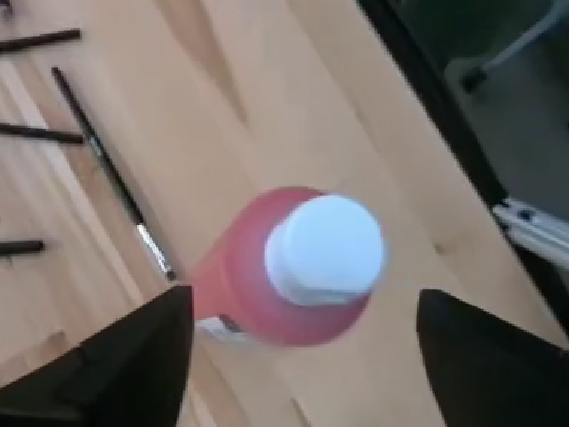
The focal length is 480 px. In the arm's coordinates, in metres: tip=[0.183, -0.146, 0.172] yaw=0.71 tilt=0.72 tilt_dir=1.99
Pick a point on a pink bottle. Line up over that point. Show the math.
Pink bottle: pixel (285, 275)
Going straight down, the gripper lands at: (272, 337)
Error right in the image: about -0.002 m
Error up in the image: about 0.013 m
Image right, in the arm's axes = (cos(yaw), sin(yaw)) = (cos(0.71), sin(0.71)) = (0.758, 0.652)
Image up, in the arm's axes = (-sin(yaw), cos(yaw)) = (-0.652, 0.758)
Move = error right * image right + error up * image up = -0.002 * (0.758, 0.652) + 0.013 * (-0.652, 0.758) = (-0.010, 0.009) m
Goal = tip + move = (0.183, -0.146) + (-0.010, 0.009) = (0.173, -0.137) m
Length of the move = sqrt((-0.010)^2 + 0.009^2) = 0.013 m
Lined up already (within 0.02 m)? 0.013 < 0.02, so yes
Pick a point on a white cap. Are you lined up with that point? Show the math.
White cap: pixel (325, 250)
Going straight down, the gripper lands at: (272, 337)
Error right in the image: about 0.006 m
Error up in the image: about 0.018 m
Image right, in the arm's axes = (cos(yaw), sin(yaw)) = (cos(0.71), sin(0.71)) = (0.758, 0.652)
Image up, in the arm's axes = (-sin(yaw), cos(yaw)) = (-0.652, 0.758)
Move = error right * image right + error up * image up = 0.006 * (0.758, 0.652) + 0.018 * (-0.652, 0.758) = (-0.007, 0.018) m
Goal = tip + move = (0.183, -0.146) + (-0.007, 0.018) = (0.176, -0.128) m
Length of the move = sqrt((-0.007)^2 + 0.018^2) = 0.019 m
Lined up (within 0.02 m)? 0.019 < 0.02, so yes
